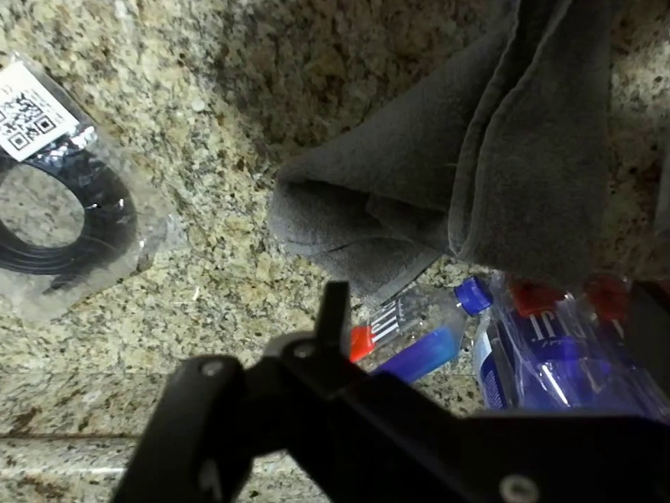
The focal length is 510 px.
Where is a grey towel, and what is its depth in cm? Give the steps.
Location: (534, 175)
Edges: (307, 151), (608, 151)
Size in pixels = 608 - 307 = 301 px
Physical size: about 20.8 cm
Distance from the camera = focal length * physical size / size in pixels = 510 * 20.8 / 301 = 35.2 cm
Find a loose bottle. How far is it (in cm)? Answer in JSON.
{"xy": [421, 328], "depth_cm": 46.8}
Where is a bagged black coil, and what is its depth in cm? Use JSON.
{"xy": [37, 203], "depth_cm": 41.3}
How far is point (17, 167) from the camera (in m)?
0.40
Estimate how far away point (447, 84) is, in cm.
32.3
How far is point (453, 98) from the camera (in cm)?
32.1
